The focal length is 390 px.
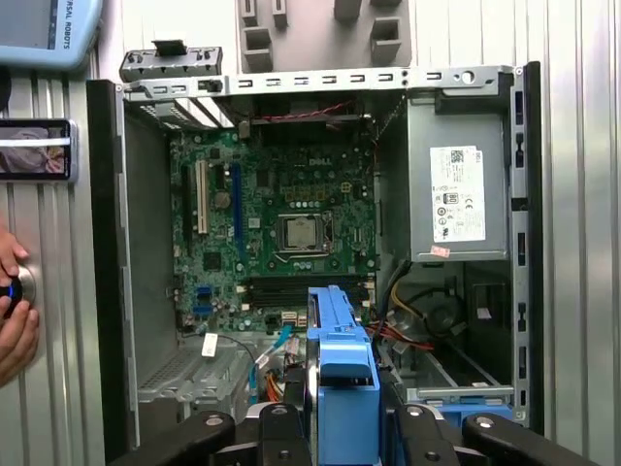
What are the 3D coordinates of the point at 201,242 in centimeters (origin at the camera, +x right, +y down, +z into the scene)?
(-13.1, 0.5, 46.1)

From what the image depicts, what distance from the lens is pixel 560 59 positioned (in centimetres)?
46.3

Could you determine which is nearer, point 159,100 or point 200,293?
point 159,100

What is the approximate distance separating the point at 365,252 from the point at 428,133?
0.171 metres

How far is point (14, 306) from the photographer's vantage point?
0.463 meters

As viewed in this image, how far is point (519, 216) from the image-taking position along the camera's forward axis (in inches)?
11.95

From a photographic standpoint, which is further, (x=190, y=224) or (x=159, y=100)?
(x=190, y=224)

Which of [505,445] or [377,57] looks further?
[377,57]

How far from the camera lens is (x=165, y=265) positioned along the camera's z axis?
44.5 centimetres

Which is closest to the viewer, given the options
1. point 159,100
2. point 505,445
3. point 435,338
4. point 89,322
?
point 505,445

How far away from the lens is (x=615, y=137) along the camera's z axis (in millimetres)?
464

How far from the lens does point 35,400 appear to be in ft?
1.620

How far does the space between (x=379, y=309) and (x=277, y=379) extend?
0.146m

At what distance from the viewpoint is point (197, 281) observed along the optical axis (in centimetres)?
46.4

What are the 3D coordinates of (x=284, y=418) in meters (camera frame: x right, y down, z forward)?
(-0.007, 0.049, 0.104)

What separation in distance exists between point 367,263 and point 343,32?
0.920 ft

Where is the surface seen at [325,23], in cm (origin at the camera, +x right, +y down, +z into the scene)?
(1.8, -25.9, 46.2)

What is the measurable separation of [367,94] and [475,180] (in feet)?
0.370

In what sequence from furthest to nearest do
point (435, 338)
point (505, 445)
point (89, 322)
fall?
point (89, 322) → point (435, 338) → point (505, 445)

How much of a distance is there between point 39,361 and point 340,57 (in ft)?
1.780

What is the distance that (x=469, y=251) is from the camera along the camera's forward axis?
31.5 centimetres

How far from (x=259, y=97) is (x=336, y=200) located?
17.9 centimetres

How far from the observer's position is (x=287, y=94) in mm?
303
